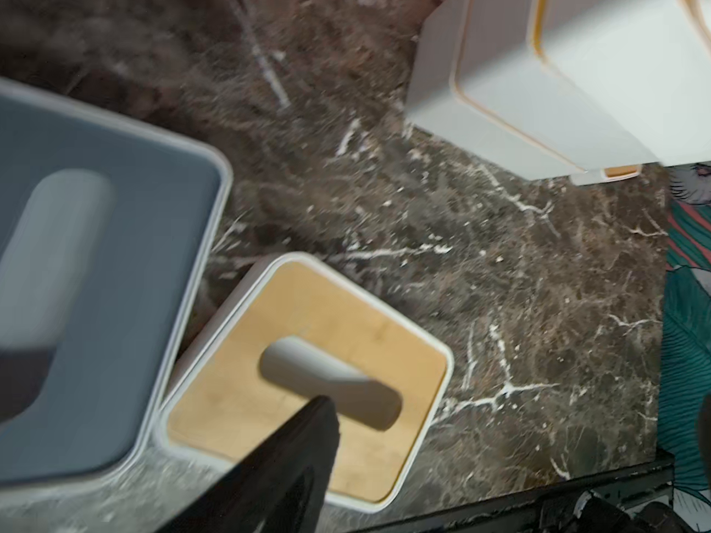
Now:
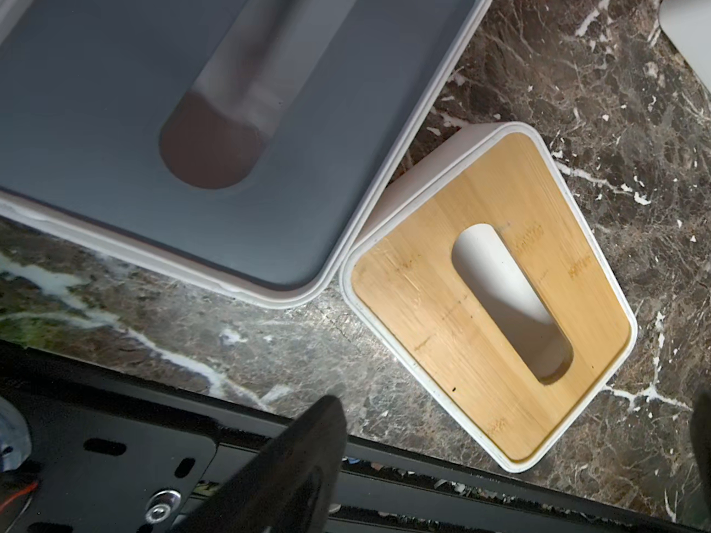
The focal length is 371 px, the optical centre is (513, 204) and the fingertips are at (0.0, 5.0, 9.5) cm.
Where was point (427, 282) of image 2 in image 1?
[243, 403]
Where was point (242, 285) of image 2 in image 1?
[61, 483]
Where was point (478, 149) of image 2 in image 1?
[255, 288]
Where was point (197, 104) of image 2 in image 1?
out of view
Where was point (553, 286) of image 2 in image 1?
[363, 355]
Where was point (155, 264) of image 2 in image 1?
out of view
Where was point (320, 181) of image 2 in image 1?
[114, 369]
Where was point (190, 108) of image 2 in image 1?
out of view
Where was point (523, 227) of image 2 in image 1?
[320, 324]
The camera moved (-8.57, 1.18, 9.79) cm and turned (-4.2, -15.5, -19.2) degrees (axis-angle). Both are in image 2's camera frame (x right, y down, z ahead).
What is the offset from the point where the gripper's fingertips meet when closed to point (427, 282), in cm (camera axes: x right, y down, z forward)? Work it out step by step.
Match in image 1: (243, 403)
Lens distortion: small
Corrected for the turn = (243, 403) rotated by (4.2, 15.5, 19.2) degrees = (342, 277)
Shift in x = 342 - 427 = -85 px
Pixels from centre = 342 - 513 = -171 px
Depth = (focal length × move right - pixels from centre × move ahead) / shift = (371 × (-8.57) - (-171) × 9.79) / (-85) = (-3179.47 - (-1674.09)) / (-85) = -1505.38 / (-85) = 17.7 cm
Right of the camera ≈ -4.1 cm
Down from the camera ≈ 3.5 cm
Offset = (right, down, depth) - fingertips = (-4.1, 3.5, 17.7) - (0.0, 5.0, 9.5) = (-4.1, -1.5, 8.2) cm
Would closing now pinch that exact spot? no
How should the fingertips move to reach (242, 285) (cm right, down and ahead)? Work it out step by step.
Match in image 1: (61, 483)
Lens distortion: small, but non-square pixels can throw off triangulation
Estimated depth ≈ 15.5 cm
Right of the camera ≈ -11.4 cm
Down from the camera ≈ 3.2 cm
Offset = (right, down, depth) - fingertips = (-11.4, 3.2, 15.5) - (0.0, 5.0, 9.5) = (-11.4, -1.8, 6.0) cm
Would closing now pinch that exact spot? no
